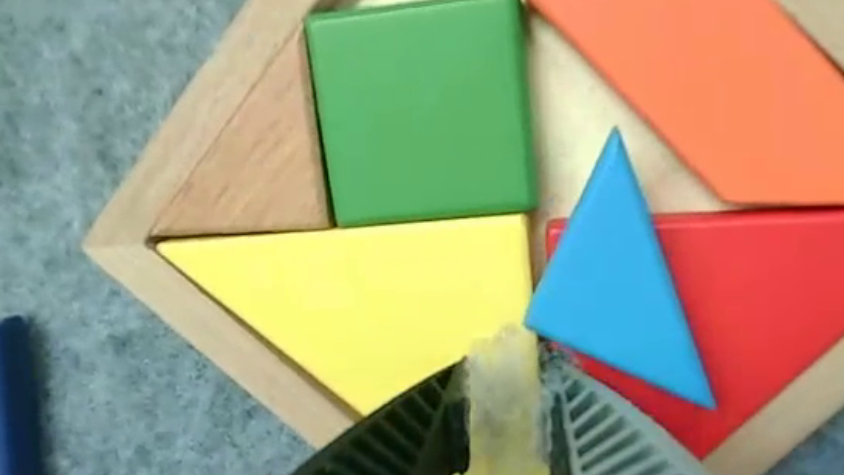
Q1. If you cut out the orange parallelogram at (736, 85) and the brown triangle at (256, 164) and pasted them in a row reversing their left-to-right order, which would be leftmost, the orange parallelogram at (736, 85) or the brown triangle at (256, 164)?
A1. The orange parallelogram

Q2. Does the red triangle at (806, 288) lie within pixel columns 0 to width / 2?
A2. No

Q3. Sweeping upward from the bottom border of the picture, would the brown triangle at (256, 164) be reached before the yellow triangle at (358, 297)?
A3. No

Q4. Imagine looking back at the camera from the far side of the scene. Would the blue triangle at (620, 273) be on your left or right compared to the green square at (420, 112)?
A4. Left

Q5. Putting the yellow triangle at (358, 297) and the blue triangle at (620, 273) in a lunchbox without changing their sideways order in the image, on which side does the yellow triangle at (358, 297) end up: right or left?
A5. Left

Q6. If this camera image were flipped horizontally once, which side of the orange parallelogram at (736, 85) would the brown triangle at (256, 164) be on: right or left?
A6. Right

